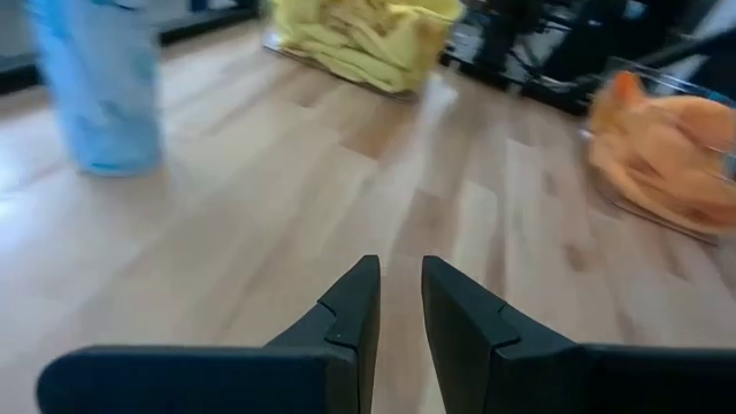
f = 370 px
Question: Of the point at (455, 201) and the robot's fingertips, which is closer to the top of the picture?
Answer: The point at (455, 201) is nearer the top of the picture than the robot's fingertips.

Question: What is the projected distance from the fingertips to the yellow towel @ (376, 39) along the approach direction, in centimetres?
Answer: That'd be 39.5 cm.

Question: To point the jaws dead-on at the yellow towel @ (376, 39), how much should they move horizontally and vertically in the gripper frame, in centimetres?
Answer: It's 0.4 cm left and 9.6 cm up in the gripper's frame.

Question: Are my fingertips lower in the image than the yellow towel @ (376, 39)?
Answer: Yes.

